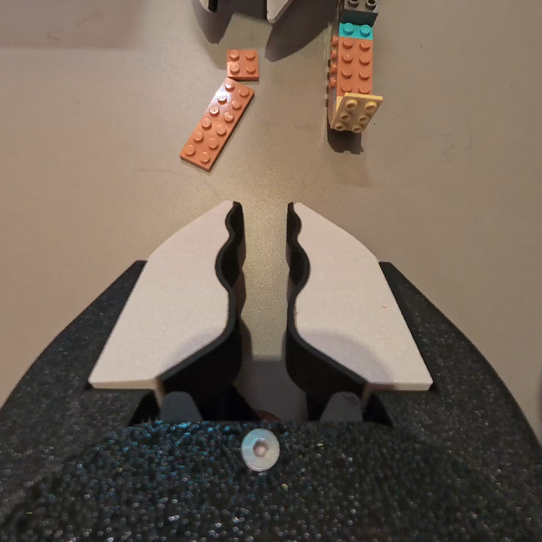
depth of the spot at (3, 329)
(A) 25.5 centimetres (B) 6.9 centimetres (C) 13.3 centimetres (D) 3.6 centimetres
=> (C) 13.3 centimetres
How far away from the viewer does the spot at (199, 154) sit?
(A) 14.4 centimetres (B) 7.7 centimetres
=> (A) 14.4 centimetres
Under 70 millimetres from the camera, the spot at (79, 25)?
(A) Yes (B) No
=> (B) No
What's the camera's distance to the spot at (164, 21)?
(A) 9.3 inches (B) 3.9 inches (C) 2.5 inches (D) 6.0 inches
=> (D) 6.0 inches
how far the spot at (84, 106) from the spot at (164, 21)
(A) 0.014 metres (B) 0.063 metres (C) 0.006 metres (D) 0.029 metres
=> (B) 0.063 metres
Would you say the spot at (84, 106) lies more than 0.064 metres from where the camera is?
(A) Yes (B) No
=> (A) Yes
